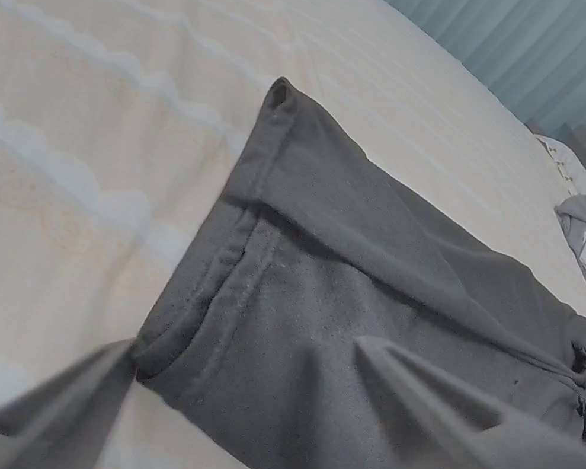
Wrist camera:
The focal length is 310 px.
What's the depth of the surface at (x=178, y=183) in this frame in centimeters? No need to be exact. about 13 cm
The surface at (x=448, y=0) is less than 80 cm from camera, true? no
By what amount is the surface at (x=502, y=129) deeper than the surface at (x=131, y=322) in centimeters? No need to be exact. about 61 cm
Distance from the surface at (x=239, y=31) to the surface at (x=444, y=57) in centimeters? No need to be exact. about 87 cm
